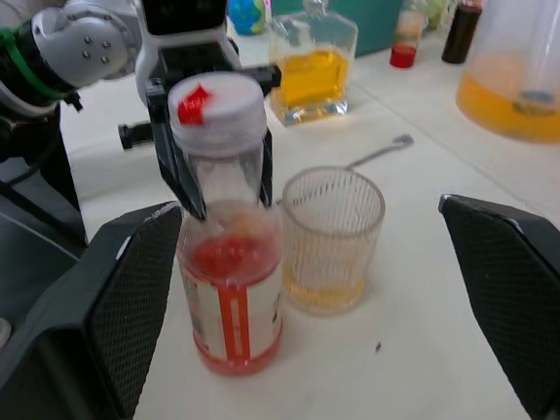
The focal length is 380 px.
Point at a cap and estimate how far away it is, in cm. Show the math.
Position in the image: (220, 123)
Edges: (171, 120), (264, 108)
Apparent span = sqrt((264 - 171)^2 + (120 - 108)^2) = 94 px
Actual span: about 3.6 cm
Depth = focal length * actual span / apparent span = 380 * 3.6 / 94 = 14.6 cm
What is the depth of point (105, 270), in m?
0.064
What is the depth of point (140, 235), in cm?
7.5
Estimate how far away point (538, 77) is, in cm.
43.0
